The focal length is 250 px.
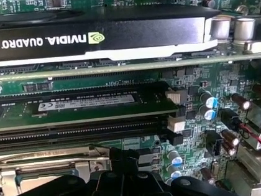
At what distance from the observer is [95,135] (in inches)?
6.37

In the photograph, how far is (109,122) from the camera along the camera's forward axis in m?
0.161

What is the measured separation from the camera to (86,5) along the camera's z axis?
13.0 centimetres

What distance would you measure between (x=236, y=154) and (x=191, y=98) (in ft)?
0.222

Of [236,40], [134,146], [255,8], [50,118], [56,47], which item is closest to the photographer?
[56,47]

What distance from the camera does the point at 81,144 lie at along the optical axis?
6.59 inches

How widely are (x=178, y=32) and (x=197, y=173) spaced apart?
0.156 m

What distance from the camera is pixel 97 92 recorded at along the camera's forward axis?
5.80 inches

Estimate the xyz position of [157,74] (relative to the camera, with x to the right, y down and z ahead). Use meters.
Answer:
(0.017, -0.015, 0.158)

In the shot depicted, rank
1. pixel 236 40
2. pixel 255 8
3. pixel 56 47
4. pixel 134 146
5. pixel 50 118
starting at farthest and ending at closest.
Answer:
pixel 134 146 > pixel 255 8 > pixel 50 118 > pixel 236 40 > pixel 56 47

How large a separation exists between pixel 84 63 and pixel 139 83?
8.6 cm

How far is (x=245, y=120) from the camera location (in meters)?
0.189

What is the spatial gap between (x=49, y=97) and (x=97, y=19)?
0.281 feet

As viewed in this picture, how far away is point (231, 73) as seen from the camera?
0.170 meters

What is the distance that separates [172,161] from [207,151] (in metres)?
0.033

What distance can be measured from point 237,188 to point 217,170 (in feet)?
0.058

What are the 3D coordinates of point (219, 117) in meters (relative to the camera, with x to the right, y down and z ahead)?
(0.063, 0.014, 0.184)

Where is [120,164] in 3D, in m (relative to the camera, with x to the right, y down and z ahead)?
(-0.006, 0.035, 0.131)

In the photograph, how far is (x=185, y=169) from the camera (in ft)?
0.650

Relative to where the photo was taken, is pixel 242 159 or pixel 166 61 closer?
pixel 166 61

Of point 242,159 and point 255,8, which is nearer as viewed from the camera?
point 255,8

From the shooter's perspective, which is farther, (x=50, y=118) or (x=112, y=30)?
(x=50, y=118)

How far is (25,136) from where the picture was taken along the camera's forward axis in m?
0.155
